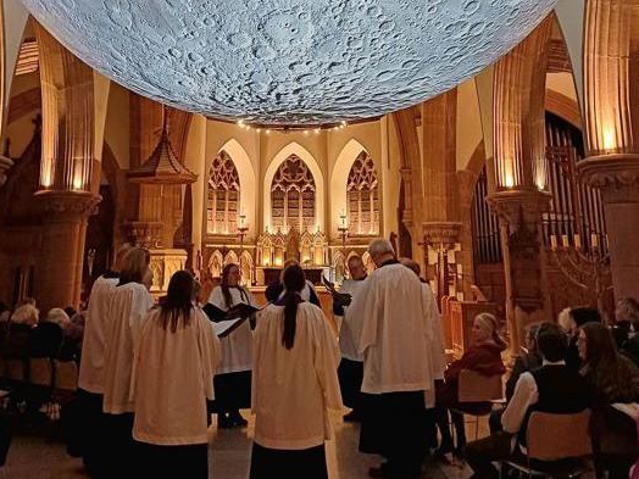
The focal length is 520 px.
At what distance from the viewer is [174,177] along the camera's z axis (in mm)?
7658

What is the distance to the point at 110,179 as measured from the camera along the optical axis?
11925 millimetres

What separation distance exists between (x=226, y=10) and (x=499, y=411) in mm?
3446

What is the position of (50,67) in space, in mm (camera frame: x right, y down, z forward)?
(-4213, -2691, 8004)

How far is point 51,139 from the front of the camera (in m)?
8.07

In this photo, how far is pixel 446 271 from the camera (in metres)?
10.4

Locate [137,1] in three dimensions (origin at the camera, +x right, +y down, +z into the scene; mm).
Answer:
(-219, -285, 615)

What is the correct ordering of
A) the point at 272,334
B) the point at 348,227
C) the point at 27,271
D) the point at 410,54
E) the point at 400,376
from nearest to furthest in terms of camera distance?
the point at 410,54
the point at 272,334
the point at 400,376
the point at 27,271
the point at 348,227

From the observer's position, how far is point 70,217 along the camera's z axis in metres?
7.92

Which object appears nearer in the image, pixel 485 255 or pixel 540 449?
pixel 540 449

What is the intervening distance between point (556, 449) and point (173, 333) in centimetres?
212

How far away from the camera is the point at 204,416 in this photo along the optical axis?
117 inches

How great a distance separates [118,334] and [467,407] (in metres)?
2.51

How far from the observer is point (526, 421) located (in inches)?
109

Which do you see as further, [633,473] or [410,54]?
[633,473]

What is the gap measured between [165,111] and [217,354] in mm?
7664

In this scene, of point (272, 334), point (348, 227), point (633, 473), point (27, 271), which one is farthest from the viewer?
point (348, 227)

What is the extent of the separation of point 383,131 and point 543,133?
27.4 ft

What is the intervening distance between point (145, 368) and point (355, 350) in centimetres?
228

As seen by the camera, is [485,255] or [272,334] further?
[485,255]

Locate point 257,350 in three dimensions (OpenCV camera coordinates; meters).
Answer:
(-0.37, 0.66, 3.07)

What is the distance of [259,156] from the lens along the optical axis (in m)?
18.7

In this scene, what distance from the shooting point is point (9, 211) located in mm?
11022
